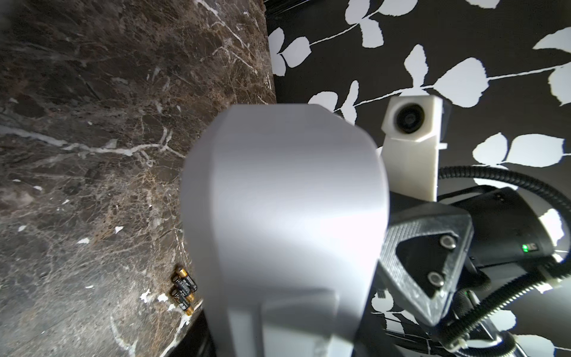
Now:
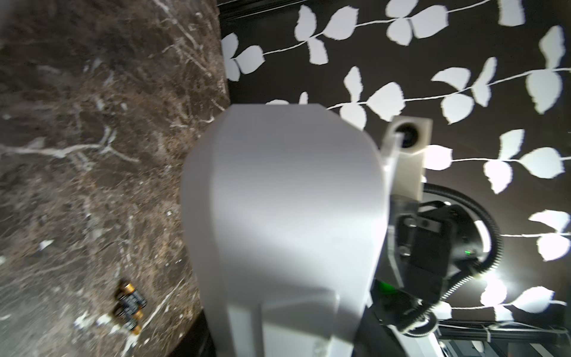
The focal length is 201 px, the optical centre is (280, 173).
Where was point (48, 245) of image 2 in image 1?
[120, 230]
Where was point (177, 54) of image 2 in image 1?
[225, 55]
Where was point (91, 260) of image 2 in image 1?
[152, 245]
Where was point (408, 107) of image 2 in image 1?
[493, 87]
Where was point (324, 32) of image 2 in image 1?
[379, 10]
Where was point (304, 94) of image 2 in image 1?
[355, 83]
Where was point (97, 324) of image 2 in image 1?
[158, 301]
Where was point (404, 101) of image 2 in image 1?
[488, 80]
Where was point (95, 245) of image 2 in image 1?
[156, 233]
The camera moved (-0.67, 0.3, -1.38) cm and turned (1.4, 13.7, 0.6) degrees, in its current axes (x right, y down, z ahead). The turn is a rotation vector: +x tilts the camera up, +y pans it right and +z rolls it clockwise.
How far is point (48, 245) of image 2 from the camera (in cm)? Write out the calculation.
Same point in image 1: (120, 230)
Lens distortion: small
Without the rotation = (120, 230) rotated by (-1.4, -13.7, -0.6) degrees = (19, 255)
Disparity in x = 19 − 48 = -29 px
Pixels from centre = 19 − 280 = -261 px
Depth = (focal length × move right − pixels from centre × move ahead) ÷ disparity = (201 × (-0.67) − (-261) × (-1.38)) ÷ (-29) = (-134.67 − 360.18) ÷ (-29) = -494.85 ÷ (-29) = 17.1 cm
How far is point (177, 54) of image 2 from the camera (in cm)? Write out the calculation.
Same point in image 1: (225, 55)
Lens distortion: small, but non-square pixels can throw off triangulation
Depth ≈ 37.9 cm
